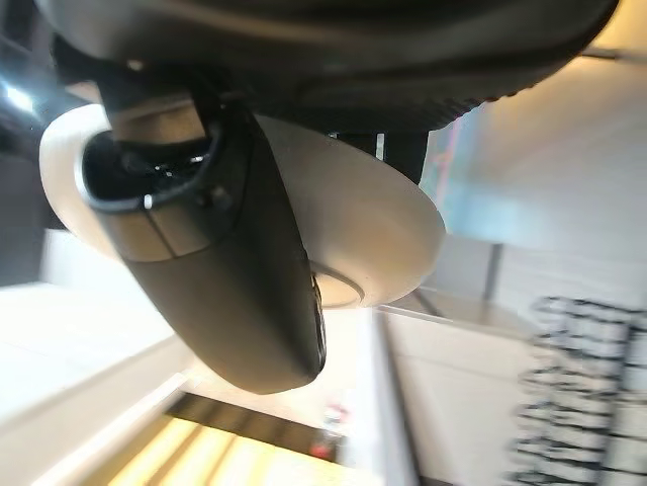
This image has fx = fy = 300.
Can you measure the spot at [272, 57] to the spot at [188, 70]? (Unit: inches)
0.5 inches.
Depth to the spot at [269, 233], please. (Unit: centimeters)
6.0 centimeters.
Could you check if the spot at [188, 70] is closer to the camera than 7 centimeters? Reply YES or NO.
YES.
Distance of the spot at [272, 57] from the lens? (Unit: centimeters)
4.6 centimeters.
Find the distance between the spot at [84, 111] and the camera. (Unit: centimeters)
8.4 centimeters.
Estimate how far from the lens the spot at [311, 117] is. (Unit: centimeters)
6.6 centimeters.
